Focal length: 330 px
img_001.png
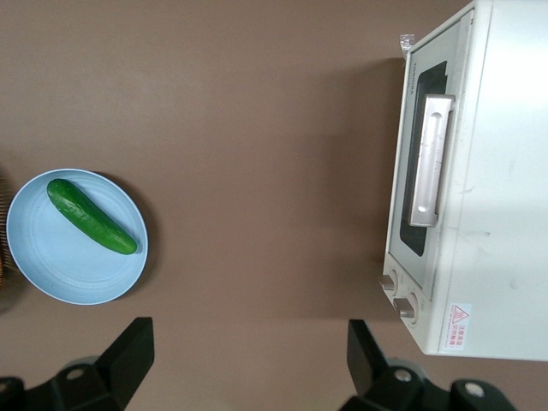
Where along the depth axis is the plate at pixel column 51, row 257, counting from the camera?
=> 54.2 centimeters
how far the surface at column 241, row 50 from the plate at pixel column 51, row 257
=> 45.3 centimeters
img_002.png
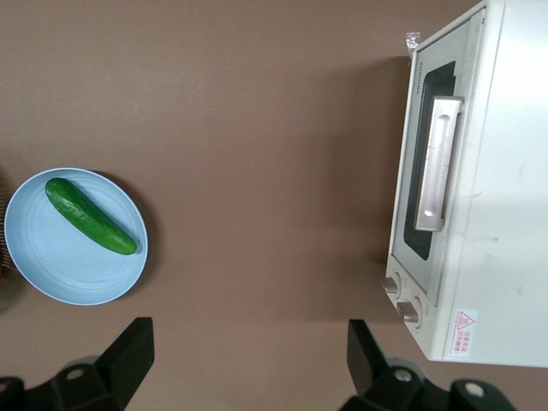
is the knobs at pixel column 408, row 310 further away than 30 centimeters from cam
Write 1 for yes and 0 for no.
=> 1
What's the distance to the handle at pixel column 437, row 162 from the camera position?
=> 31.9 centimeters
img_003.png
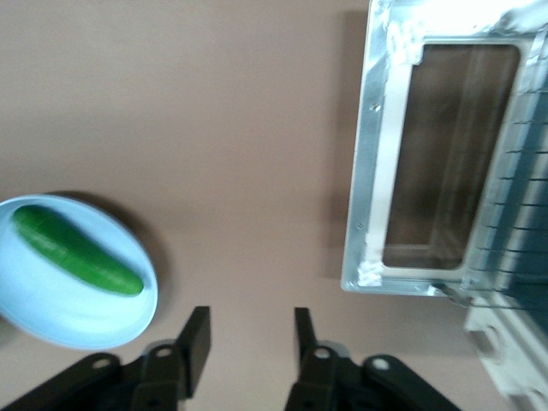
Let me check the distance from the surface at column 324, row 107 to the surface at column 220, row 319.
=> 30.7 centimeters
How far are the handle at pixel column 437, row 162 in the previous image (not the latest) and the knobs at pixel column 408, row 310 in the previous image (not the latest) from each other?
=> 18.3 centimeters
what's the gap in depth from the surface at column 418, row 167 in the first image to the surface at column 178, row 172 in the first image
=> 18.8 centimeters
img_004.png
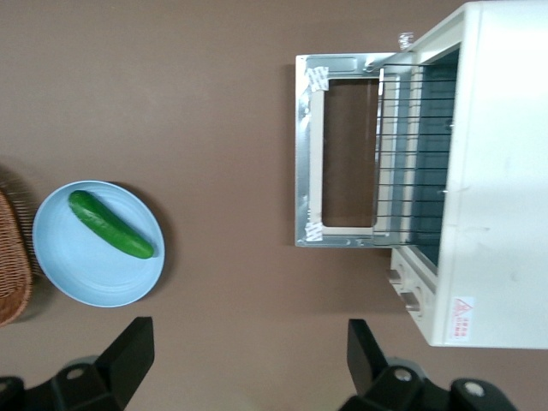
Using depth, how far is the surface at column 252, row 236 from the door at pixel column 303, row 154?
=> 16.9 centimeters
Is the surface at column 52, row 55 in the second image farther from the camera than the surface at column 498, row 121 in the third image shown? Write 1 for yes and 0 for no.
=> 1
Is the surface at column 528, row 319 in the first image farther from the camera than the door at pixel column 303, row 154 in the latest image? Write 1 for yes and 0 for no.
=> 0
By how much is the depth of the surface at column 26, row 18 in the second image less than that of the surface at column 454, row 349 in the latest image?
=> 12.3 centimeters
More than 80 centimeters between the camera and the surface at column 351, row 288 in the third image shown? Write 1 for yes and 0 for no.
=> 0
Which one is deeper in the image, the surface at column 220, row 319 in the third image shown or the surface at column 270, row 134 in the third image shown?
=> the surface at column 220, row 319 in the third image shown
